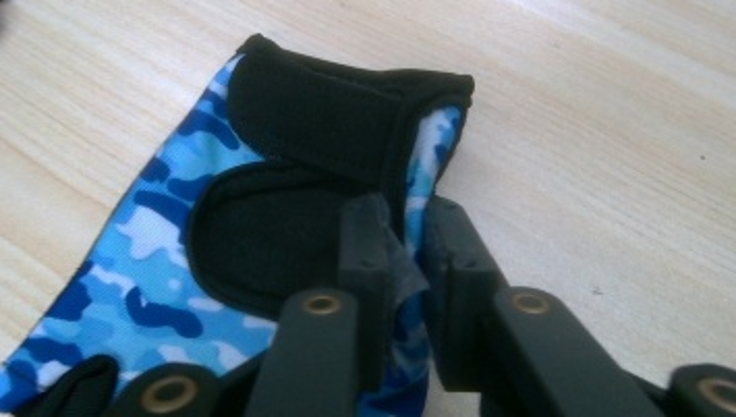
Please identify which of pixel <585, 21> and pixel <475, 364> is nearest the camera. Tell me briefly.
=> In the depth comparison of pixel <585, 21> and pixel <475, 364>, the closer one is pixel <475, 364>.
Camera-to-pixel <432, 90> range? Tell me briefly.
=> The distance between the lens and pixel <432, 90> is 94 mm.
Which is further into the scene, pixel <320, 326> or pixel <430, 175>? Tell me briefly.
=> Of pixel <320, 326> and pixel <430, 175>, the one farther from the camera is pixel <430, 175>.
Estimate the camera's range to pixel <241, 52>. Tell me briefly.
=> The camera is separated from pixel <241, 52> by 112 mm.
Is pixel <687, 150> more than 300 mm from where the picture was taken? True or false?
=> False
